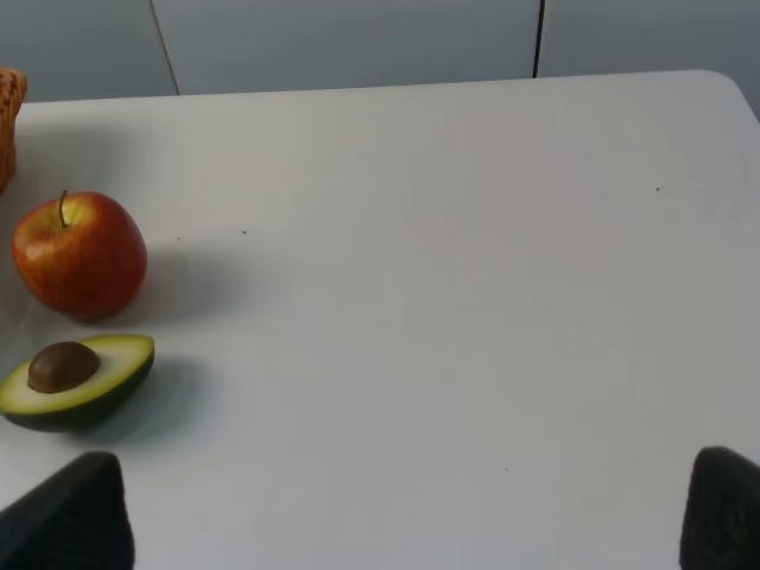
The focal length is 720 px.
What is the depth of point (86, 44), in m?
0.86
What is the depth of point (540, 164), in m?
0.60
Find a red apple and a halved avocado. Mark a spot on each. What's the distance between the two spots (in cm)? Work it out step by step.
Red apple: pixel (78, 254), depth ≈ 46.3 cm
Halved avocado: pixel (75, 378), depth ≈ 42.3 cm
Difference across the image ≈ 7.5 cm
Depth difference = 46.3 − 42.3 = 4.0 cm
Total distance = √(difference across the image² + depth difference²) = √(7.5² + 4.0²) = 8.5 cm
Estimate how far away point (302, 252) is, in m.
0.54
